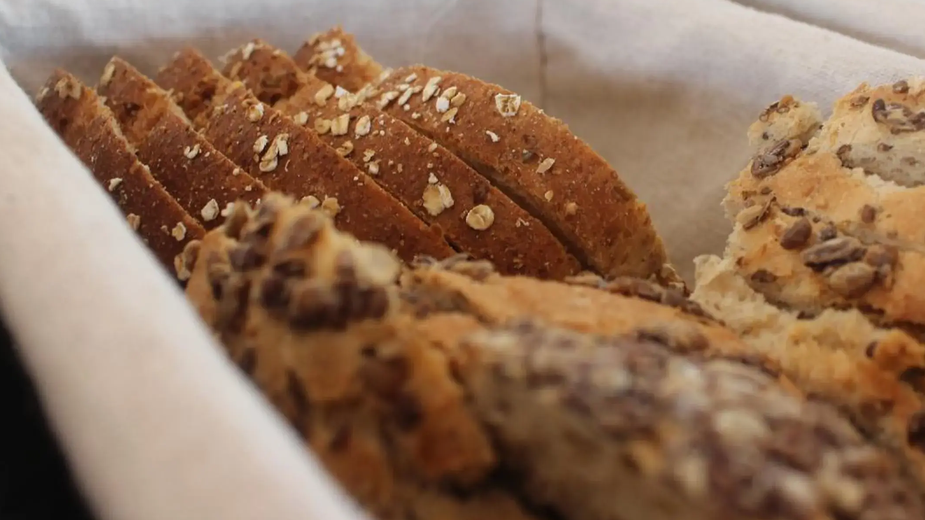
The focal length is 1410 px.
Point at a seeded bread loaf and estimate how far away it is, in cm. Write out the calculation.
Location: (406, 166)
Opposite edges: (233, 51), (569, 274)
Size in pixels = √((569 - 233)² + (274 - 51)²) = 403 px
Real size ≈ 11.8 cm
Depth = focal length × real size / size in pixels = 1410 × 11.8 / 403 = 41.3 cm
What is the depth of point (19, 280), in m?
0.308
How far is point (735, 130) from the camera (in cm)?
49.8
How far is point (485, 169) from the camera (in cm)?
41.9
